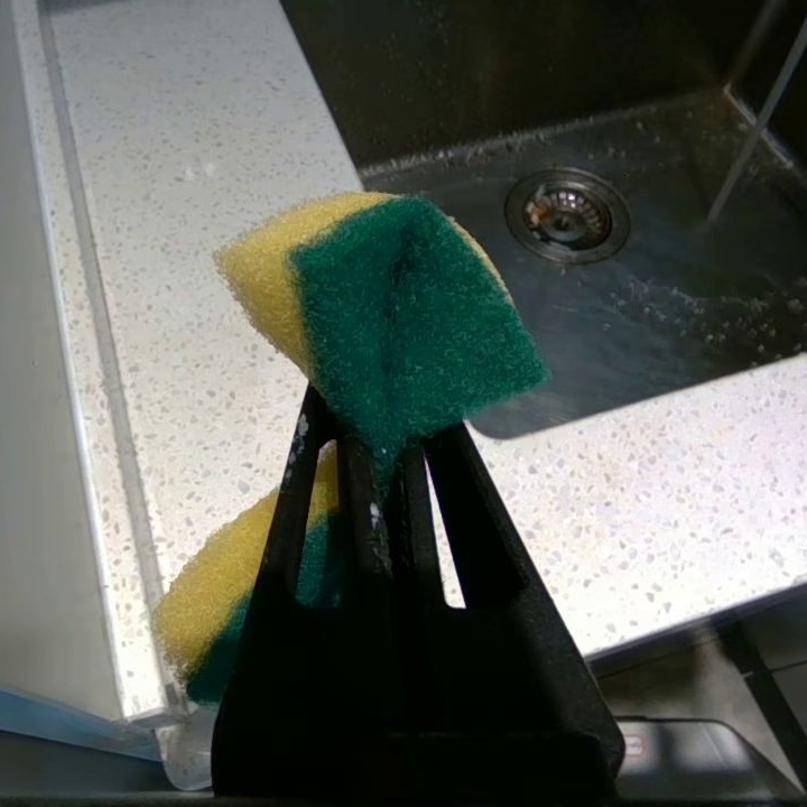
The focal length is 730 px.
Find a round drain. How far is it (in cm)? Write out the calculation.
Position in the image: (569, 222)
Endpoints: (507, 215), (628, 215)
Span in pixels = 628 - 507 = 121 px
Actual span ≈ 11.3 cm
Distance from the camera = focal length × actual span / span in pixels = 730 × 11.3 / 121 = 68.2 cm
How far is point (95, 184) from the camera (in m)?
0.40
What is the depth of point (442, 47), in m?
0.62
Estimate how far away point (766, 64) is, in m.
0.70
